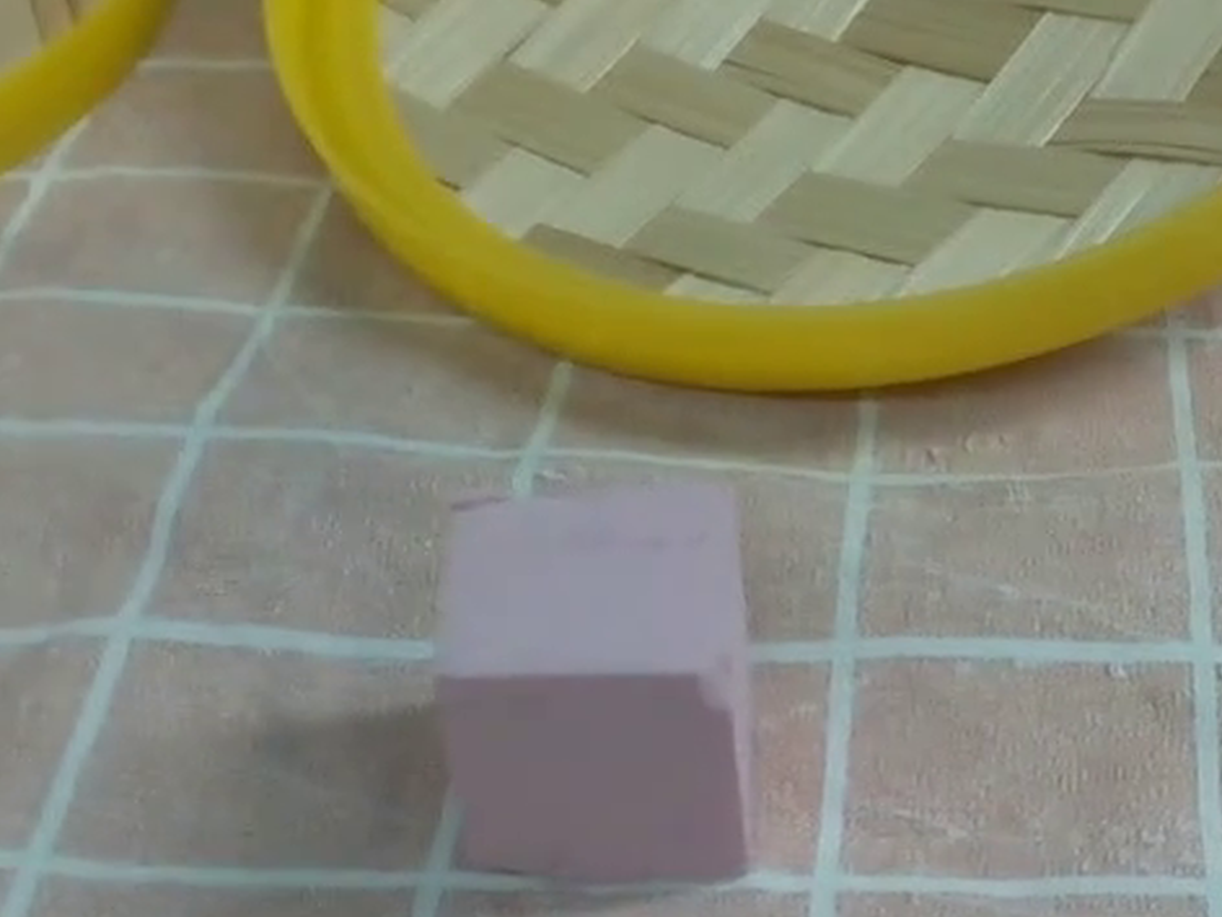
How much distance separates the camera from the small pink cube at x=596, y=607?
27.2cm
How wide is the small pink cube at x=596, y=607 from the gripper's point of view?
3.5cm
